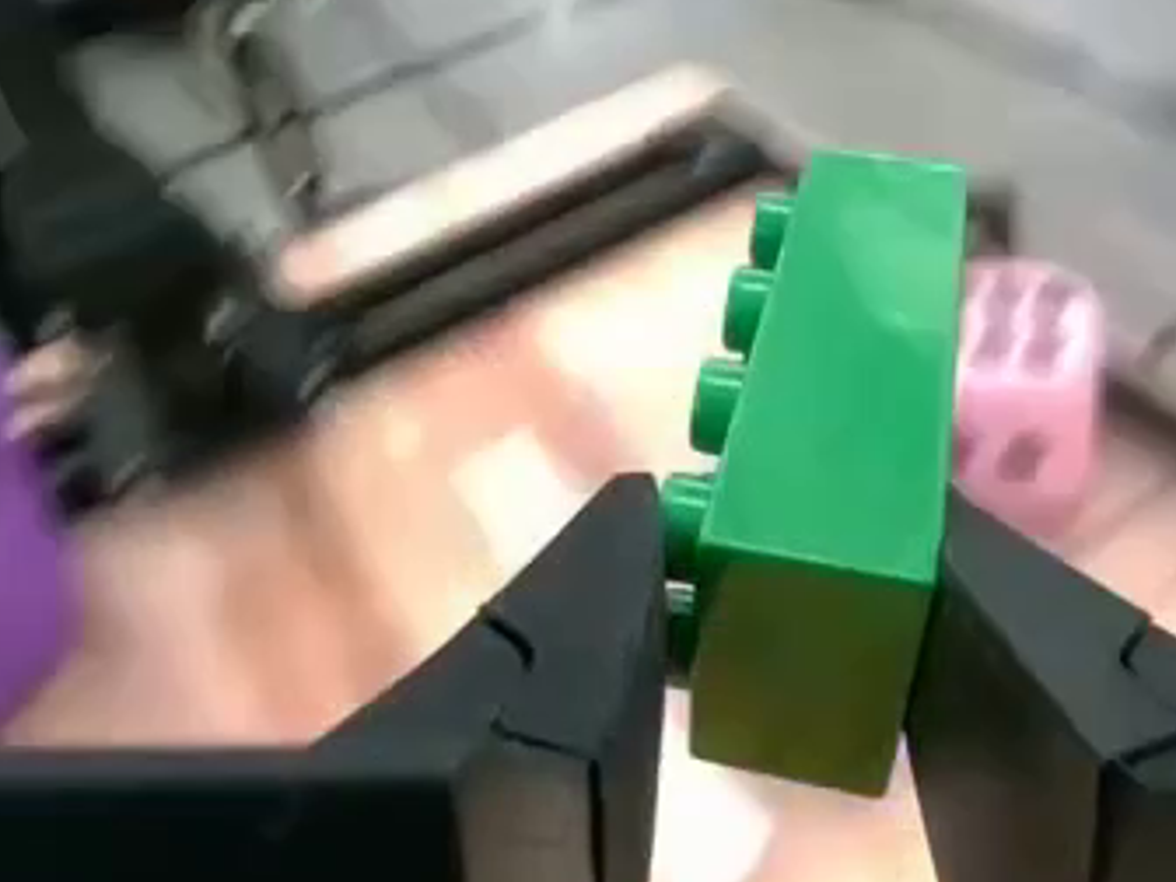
The true width of the green block @ (806, 533) is 0.7 in.
From the viewpoint of this photo, the green block @ (806, 533) is 3.6 in away.
